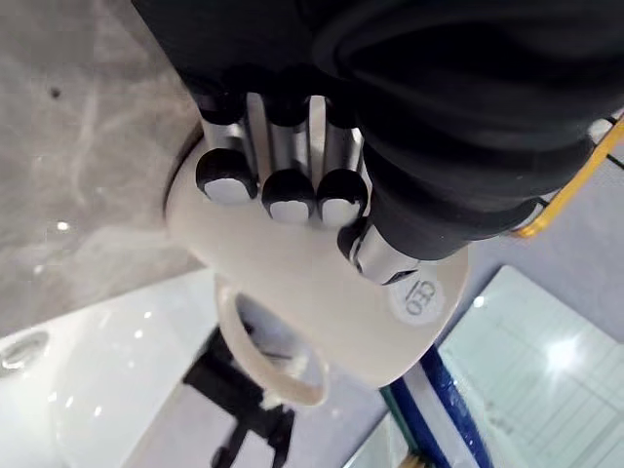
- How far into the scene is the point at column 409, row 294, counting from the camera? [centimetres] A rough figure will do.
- 16cm
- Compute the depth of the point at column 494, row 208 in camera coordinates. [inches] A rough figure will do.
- 3in
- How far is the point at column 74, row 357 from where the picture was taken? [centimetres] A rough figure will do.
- 32cm
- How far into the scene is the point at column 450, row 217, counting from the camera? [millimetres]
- 70mm
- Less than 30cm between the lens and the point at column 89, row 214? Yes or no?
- Yes
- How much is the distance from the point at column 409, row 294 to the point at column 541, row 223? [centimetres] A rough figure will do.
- 23cm
